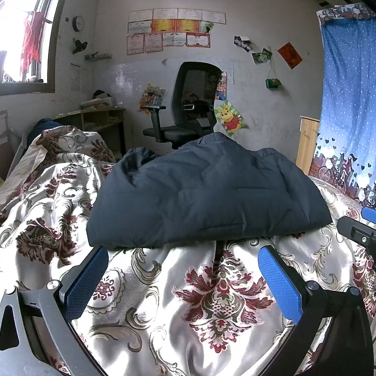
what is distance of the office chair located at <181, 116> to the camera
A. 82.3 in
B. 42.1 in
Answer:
B.
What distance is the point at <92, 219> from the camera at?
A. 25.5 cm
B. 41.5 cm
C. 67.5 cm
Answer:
A.
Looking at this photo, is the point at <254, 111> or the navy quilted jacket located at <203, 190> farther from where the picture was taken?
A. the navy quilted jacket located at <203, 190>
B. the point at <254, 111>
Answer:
B.
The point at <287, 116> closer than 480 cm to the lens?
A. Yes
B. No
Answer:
A.
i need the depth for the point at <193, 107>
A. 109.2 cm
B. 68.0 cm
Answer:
A.
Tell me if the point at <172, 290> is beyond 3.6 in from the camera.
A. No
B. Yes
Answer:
B.
